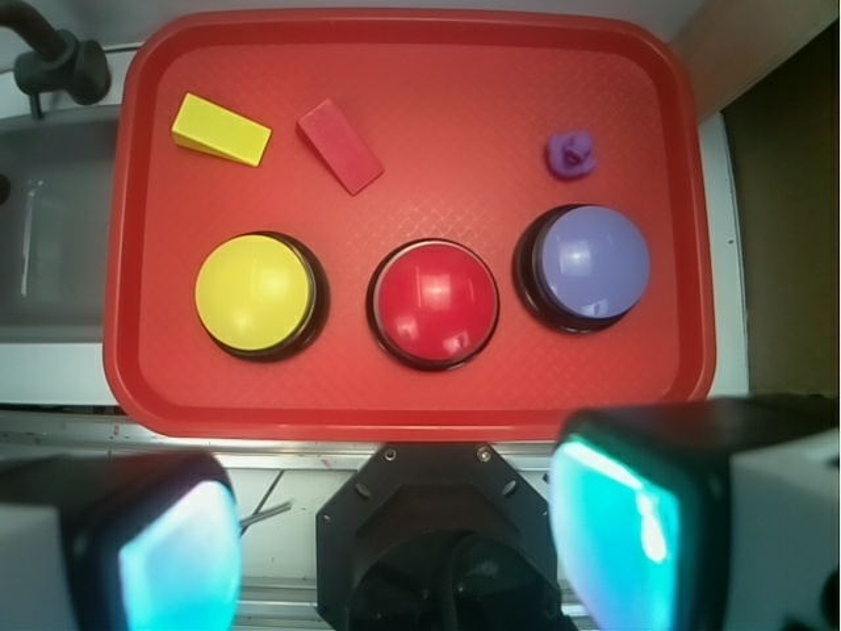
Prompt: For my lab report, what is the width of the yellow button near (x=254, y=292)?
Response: Maybe 7.1 cm.

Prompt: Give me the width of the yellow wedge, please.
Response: I'd put it at 3.2 cm.

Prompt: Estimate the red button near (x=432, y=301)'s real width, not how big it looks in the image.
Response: Somewhere near 7.9 cm.

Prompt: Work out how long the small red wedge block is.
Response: About 5.9 cm.

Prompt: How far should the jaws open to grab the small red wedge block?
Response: It measures about 2.9 cm.

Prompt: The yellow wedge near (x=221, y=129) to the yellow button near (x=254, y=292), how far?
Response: Looks like 12.2 cm.

